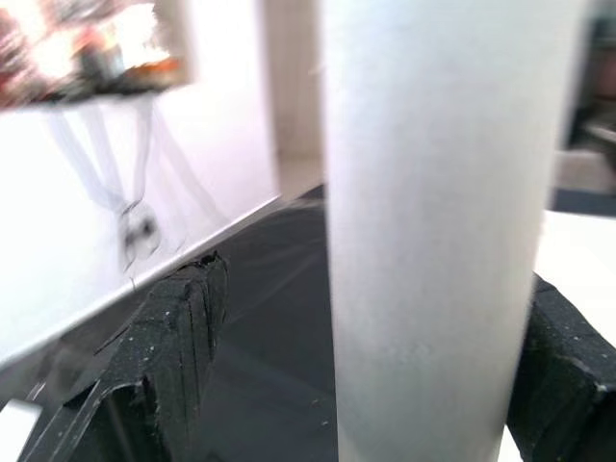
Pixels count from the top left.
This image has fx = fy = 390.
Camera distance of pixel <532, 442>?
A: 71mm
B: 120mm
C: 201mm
A: 71mm
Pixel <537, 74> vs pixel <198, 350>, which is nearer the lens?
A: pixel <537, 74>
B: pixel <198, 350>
A: pixel <537, 74>
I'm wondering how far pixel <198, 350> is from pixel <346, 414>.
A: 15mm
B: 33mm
B: 33mm
